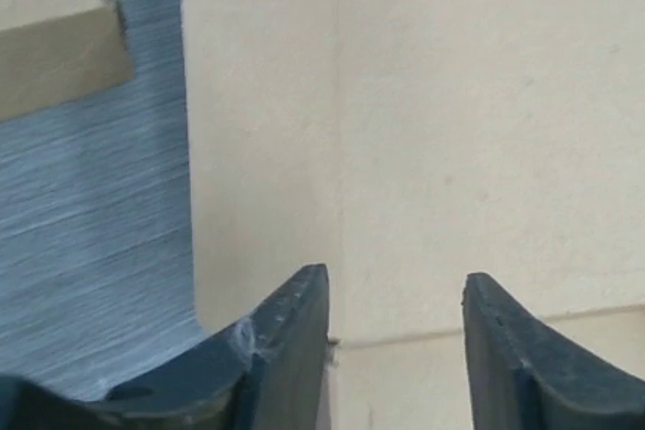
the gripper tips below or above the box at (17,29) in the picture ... Below
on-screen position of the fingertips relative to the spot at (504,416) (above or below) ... Above
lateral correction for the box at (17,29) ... Left
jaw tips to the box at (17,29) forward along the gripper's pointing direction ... 0.105 m
